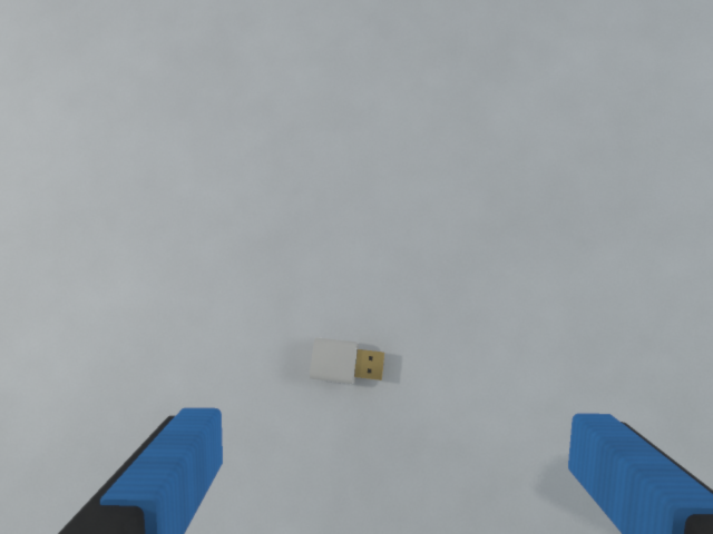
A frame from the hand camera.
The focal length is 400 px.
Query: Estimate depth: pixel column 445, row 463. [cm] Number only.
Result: 17.0
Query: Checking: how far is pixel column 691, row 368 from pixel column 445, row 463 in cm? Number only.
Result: 11.1
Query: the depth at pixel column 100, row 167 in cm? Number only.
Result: 21.9
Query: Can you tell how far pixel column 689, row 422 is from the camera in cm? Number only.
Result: 16.6
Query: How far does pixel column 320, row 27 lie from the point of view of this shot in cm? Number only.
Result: 22.8
